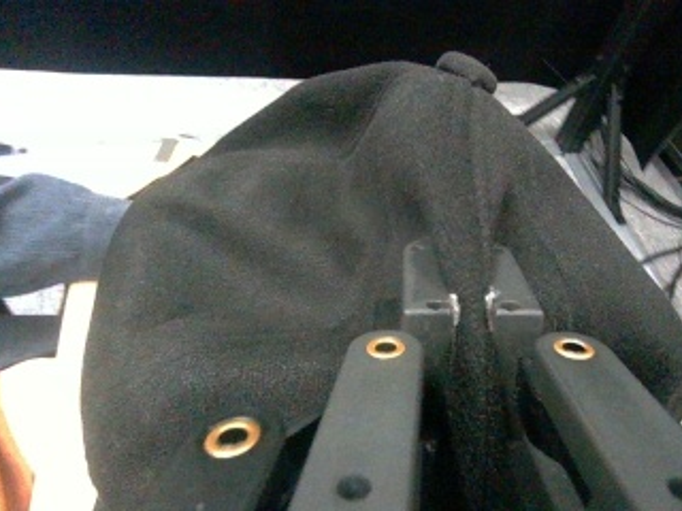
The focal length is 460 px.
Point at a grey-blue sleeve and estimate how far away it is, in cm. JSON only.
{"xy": [35, 224], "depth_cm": 42.7}
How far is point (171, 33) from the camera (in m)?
1.33
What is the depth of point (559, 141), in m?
1.71
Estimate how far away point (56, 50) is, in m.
1.31
